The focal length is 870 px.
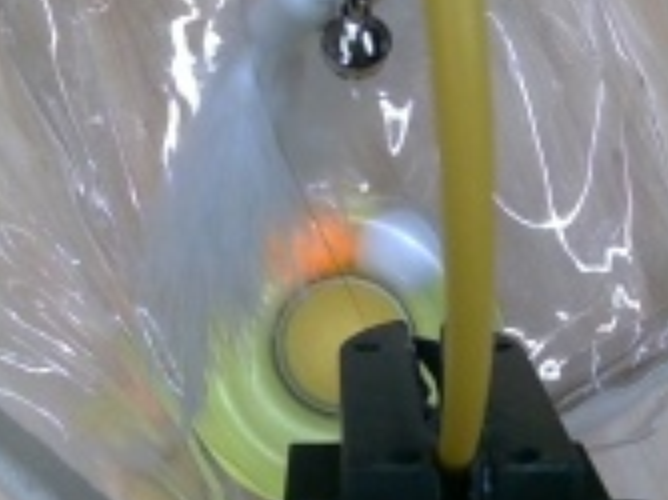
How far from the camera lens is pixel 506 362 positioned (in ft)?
0.344

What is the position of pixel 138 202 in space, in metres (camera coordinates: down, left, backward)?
(-0.015, 0.063, -0.284)

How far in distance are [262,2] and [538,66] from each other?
9.7 centimetres

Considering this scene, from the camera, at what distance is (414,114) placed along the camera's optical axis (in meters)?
0.298

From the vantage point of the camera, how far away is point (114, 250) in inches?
11.11

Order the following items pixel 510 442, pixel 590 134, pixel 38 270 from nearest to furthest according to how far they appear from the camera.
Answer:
pixel 510 442, pixel 38 270, pixel 590 134

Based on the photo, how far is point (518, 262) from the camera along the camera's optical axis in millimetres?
299

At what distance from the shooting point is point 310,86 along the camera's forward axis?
0.293m

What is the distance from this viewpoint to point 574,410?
0.288 meters

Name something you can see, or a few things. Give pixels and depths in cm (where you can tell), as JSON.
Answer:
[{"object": "orange ball", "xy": [318, 250]}, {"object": "thin yellow wand", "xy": [462, 154]}, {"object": "white feather", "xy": [218, 194], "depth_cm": 28.5}]

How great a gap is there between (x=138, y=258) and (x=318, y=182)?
64 mm

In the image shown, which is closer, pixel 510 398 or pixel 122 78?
pixel 510 398

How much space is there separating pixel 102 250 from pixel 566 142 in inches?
6.36

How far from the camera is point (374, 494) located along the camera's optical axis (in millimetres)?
79

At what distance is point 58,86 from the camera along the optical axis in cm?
28.5

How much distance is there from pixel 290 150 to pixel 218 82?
3.2 centimetres

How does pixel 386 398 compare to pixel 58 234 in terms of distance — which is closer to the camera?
pixel 386 398

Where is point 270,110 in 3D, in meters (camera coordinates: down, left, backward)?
(-0.045, 0.021, -0.290)
